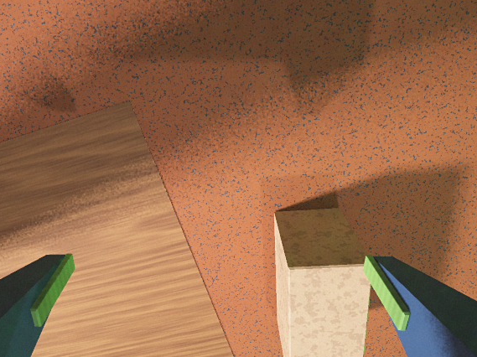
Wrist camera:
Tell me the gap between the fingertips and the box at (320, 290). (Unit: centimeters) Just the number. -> 6.5
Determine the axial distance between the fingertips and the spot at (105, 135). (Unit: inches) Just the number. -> 3.2
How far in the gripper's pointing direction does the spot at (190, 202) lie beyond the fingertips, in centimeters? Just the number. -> 8.0
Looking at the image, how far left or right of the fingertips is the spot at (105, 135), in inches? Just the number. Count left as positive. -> +2.5
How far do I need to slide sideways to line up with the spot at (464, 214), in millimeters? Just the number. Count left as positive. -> -143
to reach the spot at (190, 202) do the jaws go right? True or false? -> false
